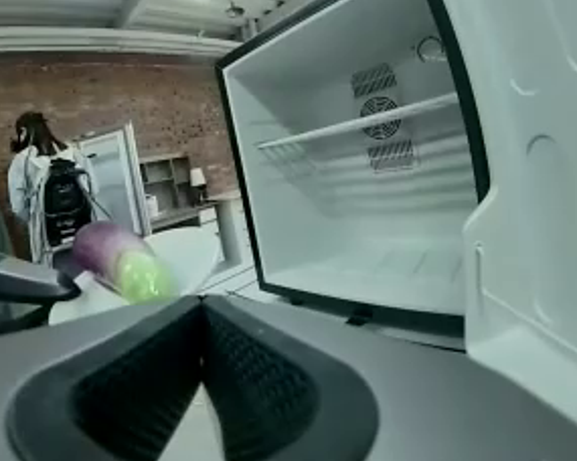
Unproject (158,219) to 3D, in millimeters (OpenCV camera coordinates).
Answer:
(-1172, -69, 2651)

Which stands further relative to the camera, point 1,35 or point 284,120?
point 1,35

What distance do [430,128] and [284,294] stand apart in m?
0.406

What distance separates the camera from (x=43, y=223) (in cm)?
124.1

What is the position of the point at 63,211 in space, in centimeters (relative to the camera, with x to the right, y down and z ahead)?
(-113.4, -4.8, 130.5)

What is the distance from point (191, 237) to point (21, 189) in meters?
1.626

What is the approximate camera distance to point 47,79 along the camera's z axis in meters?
2.059

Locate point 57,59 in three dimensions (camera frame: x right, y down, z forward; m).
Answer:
(-2.216, -1.605, 2.100)

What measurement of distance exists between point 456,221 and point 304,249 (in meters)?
0.305

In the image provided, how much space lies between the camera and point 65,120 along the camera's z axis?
226.0 centimetres

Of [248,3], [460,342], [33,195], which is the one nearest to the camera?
[460,342]

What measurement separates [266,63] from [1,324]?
1.800ft

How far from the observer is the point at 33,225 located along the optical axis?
4.076 feet

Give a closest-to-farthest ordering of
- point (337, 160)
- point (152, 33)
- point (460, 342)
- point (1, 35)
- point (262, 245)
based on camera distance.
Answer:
point (460, 342) < point (262, 245) < point (337, 160) < point (1, 35) < point (152, 33)

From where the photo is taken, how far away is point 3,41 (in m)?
1.509

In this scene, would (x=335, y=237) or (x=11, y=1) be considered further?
(x=11, y=1)

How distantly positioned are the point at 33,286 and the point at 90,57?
10.960ft

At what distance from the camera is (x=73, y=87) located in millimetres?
2272

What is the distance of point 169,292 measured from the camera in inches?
6.00

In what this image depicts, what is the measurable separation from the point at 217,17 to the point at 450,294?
400.8 centimetres

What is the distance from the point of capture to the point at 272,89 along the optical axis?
61.0 centimetres

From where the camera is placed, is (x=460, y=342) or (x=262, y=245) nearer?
(x=460, y=342)

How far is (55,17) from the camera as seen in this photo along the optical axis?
1.979 metres
